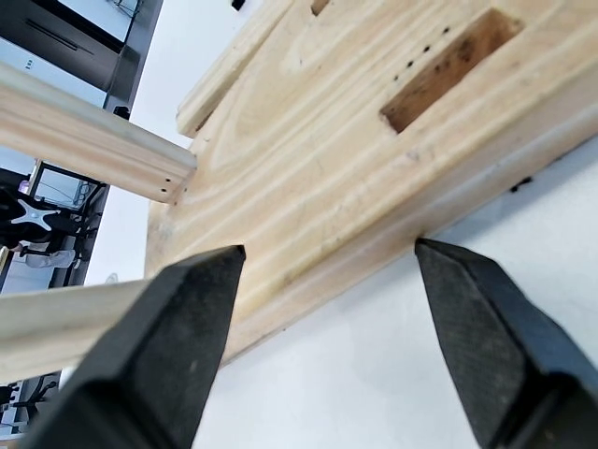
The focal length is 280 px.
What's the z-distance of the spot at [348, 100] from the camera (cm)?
The spot at [348, 100] sits about 11 cm away.

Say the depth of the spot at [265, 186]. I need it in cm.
Looks like 13 cm.

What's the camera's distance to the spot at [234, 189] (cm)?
I'd say 15 cm.

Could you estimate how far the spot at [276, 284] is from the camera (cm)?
I'd say 11 cm.

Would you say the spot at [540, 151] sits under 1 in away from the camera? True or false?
False

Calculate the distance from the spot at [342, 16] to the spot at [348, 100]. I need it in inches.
The distance is about 2 in.

